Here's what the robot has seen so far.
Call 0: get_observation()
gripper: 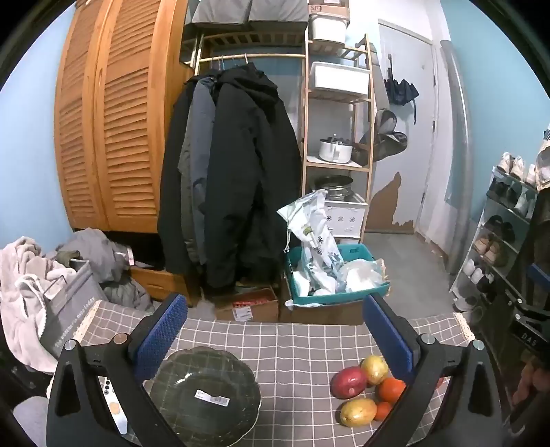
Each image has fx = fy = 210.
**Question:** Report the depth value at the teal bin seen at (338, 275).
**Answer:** Maybe 706 mm.

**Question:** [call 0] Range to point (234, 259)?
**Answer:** It's 724 mm away.

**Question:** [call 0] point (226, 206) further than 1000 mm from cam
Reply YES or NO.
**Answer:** NO.

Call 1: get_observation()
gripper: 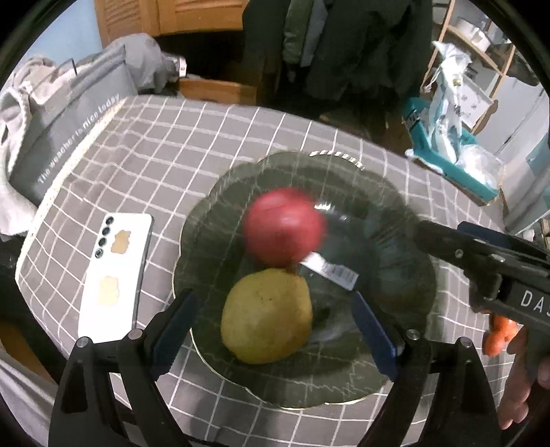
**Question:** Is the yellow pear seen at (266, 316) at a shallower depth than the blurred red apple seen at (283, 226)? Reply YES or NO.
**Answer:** YES.

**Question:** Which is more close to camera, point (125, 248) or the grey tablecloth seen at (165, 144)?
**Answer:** The closer one is point (125, 248).

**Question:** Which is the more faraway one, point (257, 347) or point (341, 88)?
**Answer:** I think point (341, 88).

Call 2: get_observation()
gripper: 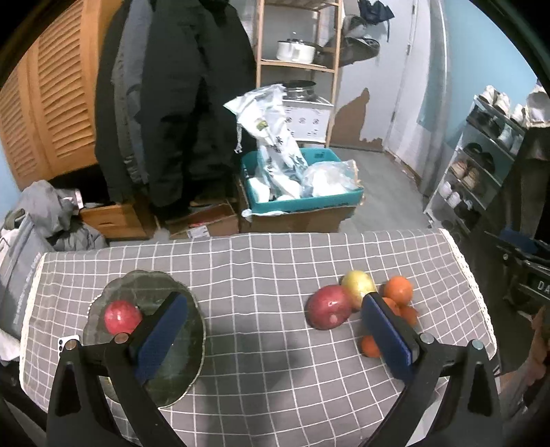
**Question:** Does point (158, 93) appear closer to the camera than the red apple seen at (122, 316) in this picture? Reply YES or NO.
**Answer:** NO.

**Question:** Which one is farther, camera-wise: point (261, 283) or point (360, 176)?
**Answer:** Point (360, 176), it's more distant.

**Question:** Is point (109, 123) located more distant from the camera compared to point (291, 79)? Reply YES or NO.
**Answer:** NO.

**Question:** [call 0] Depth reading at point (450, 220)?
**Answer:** Around 1337 mm.

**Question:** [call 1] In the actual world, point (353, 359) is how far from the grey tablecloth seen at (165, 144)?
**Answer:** ~357 mm

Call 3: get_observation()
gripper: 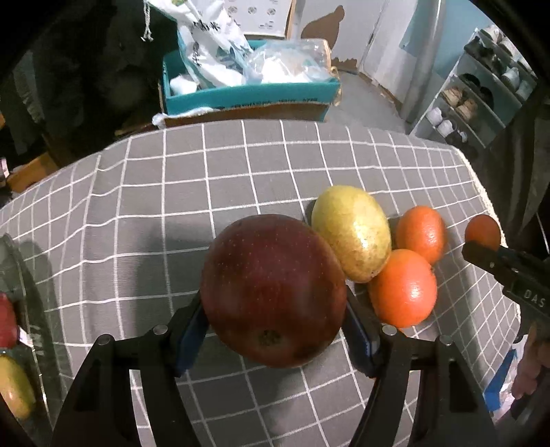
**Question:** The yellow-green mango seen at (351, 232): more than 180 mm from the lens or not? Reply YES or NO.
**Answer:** NO.

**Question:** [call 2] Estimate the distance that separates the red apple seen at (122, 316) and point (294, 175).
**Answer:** About 565 mm, straight-line.

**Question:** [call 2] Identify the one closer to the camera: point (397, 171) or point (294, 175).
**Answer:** Going with point (294, 175).

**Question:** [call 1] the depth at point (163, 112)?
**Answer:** Point (163, 112) sits about 270 mm away.

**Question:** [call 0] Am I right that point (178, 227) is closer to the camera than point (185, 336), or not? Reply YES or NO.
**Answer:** NO.

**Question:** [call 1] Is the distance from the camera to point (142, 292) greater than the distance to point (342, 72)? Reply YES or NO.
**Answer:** NO.

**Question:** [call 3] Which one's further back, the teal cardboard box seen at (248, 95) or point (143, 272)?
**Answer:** The teal cardboard box seen at (248, 95) is farther.

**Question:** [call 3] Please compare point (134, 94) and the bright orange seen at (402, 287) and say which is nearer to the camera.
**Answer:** The bright orange seen at (402, 287) is closer.

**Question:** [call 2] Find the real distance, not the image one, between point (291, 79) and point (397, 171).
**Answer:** roughly 1203 mm

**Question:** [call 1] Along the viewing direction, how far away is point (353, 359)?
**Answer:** Maybe 170 mm.

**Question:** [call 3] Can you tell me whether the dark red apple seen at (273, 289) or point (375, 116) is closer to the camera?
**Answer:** The dark red apple seen at (273, 289) is closer to the camera.

